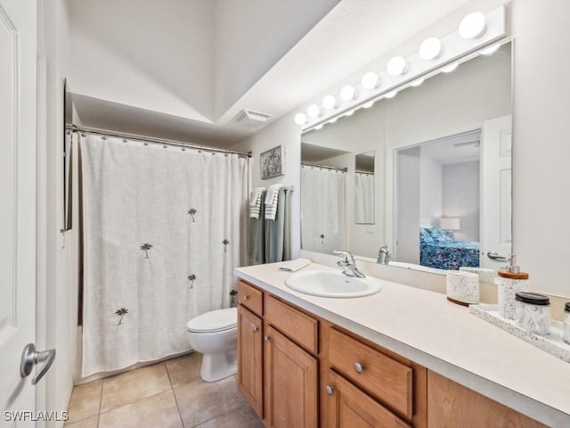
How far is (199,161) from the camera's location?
2275 mm

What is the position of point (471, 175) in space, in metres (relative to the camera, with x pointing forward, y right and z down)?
(1.03, 0.78, -0.16)

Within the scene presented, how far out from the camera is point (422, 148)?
1217mm

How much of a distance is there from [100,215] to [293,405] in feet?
6.04

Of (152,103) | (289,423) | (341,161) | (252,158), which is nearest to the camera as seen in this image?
(289,423)

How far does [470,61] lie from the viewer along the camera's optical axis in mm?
1029

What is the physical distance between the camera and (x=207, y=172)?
232 centimetres

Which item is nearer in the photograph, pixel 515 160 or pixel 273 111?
pixel 515 160

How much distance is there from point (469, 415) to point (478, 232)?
2.28ft

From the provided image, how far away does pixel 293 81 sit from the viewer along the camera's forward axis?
1.60 metres

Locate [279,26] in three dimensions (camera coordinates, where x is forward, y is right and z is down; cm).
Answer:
(139, -3, -106)

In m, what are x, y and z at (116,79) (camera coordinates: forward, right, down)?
(1.87, -1.28, -1.02)

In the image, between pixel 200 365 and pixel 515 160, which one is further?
pixel 200 365

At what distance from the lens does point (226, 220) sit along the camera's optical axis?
2428 mm

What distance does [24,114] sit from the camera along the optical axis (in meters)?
0.60

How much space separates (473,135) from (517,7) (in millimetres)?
452

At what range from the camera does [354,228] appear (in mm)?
1557

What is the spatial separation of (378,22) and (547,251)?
3.70 ft

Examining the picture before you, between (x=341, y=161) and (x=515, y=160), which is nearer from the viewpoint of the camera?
(x=515, y=160)

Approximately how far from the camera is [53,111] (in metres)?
1.23

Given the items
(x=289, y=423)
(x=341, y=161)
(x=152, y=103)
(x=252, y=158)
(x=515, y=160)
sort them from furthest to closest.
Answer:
(x=252, y=158) → (x=152, y=103) → (x=341, y=161) → (x=289, y=423) → (x=515, y=160)

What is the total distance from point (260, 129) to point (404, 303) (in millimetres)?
2040

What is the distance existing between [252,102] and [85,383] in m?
2.43
